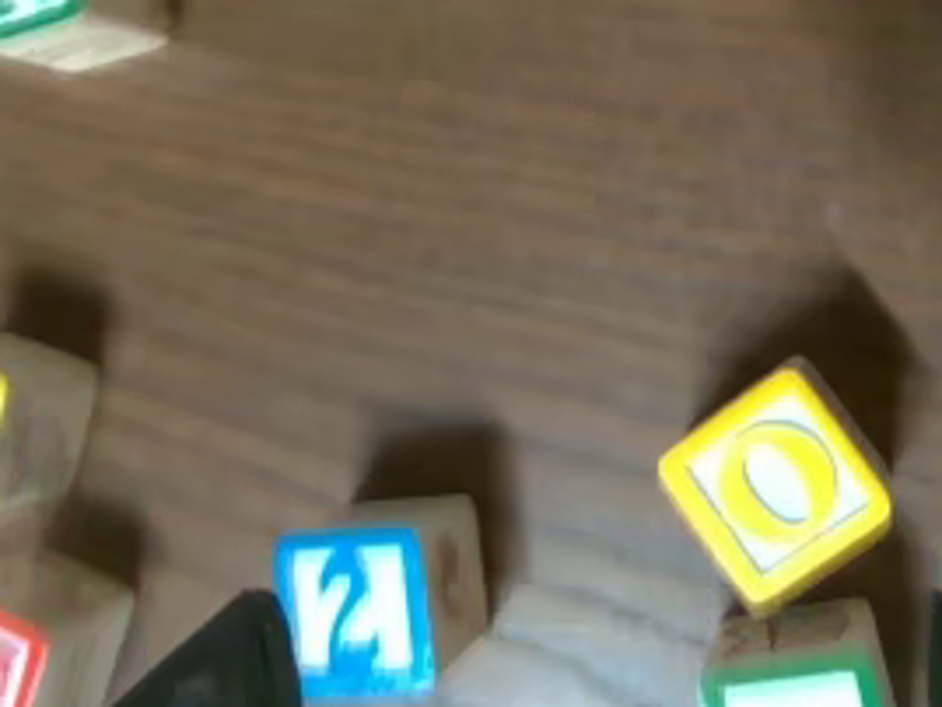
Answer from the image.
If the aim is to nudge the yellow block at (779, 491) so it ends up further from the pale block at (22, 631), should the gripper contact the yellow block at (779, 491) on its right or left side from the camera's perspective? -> Left
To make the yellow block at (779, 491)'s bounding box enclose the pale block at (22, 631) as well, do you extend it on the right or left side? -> Left
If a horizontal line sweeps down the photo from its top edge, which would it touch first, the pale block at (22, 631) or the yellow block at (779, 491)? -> The yellow block
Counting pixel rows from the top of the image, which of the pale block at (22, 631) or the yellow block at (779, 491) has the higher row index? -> The pale block
